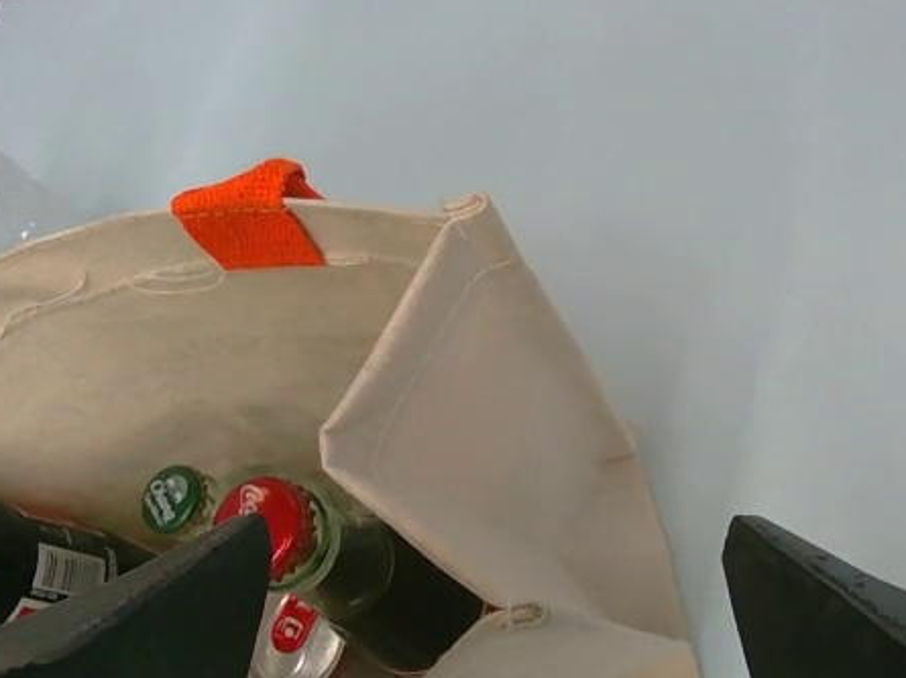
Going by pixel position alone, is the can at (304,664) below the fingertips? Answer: yes
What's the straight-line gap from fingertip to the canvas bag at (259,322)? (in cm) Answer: 17.4
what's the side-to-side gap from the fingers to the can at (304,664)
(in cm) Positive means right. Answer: -7.3
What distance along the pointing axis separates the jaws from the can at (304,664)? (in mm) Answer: 42
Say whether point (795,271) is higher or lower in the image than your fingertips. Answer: higher
